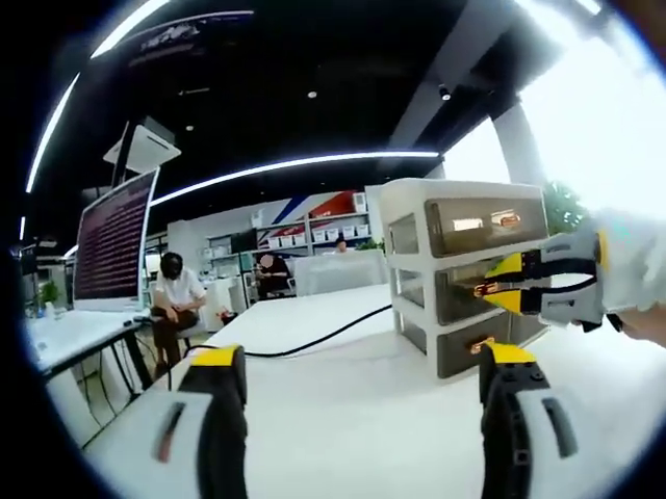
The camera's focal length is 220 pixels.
Assess if the white tabletop at (343, 416) is at a larger distance from the camera than the spot at (177, 296). (Y/N)

N

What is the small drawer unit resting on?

The drawer unit is resting on a white table.

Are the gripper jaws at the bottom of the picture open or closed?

The gripper is open, with its two jaws spread well apart.

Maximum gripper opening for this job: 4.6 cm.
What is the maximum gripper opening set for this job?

4.6 cm

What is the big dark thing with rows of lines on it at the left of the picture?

A large display screen

What's the as-the-crow-flies distance from the spot at (177, 296) to the white tabletop at (343, 416) in m? A rough figure will do.

2.1

